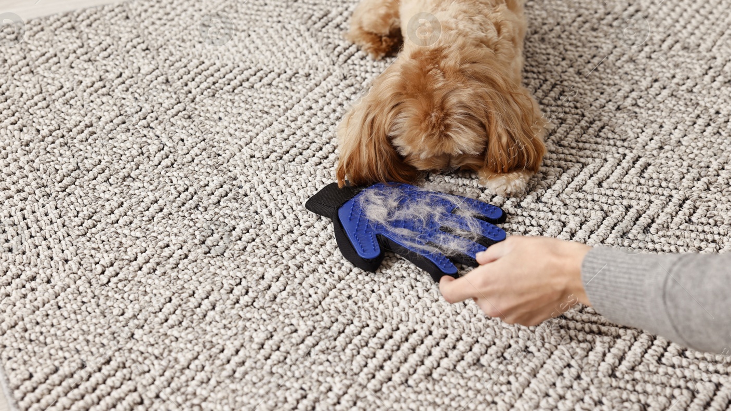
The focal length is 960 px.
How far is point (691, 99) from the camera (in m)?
1.193
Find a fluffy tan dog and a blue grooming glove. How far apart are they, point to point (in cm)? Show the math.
Fluffy tan dog: at (442, 61), depth ≈ 102.3 cm
Blue grooming glove: at (408, 226), depth ≈ 103.6 cm
Gap across the image ≈ 18.1 cm
Depth gap = 103.6 - 102.3 = 1.3 cm
Distance = √(gap across the image² + depth gap²) = √(18.1² + 1.3²) = 18.1 cm
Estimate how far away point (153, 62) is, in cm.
126.1
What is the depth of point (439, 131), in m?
1.010
